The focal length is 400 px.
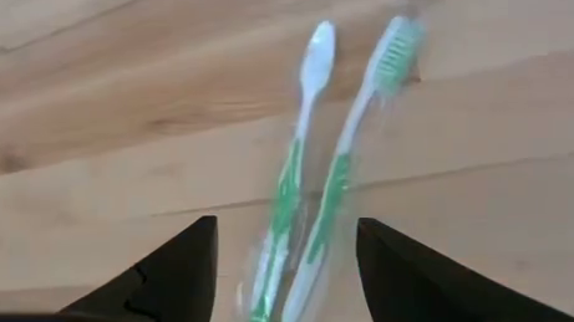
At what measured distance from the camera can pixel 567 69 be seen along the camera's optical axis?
17.8cm

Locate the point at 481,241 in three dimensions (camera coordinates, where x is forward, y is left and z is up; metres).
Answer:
(0.202, -0.093, -0.039)

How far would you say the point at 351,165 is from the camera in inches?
8.16

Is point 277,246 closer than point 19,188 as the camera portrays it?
Yes

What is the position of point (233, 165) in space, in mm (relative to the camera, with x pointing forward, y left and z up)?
(224, 30, -3)

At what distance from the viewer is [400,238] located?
92 mm

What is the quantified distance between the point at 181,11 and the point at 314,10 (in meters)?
0.072

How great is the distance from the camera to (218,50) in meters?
0.211

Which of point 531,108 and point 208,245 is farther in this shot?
point 531,108

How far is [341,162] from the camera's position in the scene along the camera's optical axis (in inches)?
8.20

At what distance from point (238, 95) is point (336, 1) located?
0.219 ft

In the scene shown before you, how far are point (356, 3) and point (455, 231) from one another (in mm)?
119

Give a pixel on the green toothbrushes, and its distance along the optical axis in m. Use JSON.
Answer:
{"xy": [283, 203], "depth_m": 0.221}

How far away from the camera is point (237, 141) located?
22.0cm

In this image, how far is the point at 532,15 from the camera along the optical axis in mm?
176

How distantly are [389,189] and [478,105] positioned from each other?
5.6 cm

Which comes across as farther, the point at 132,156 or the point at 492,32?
the point at 132,156

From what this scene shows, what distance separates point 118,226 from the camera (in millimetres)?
254
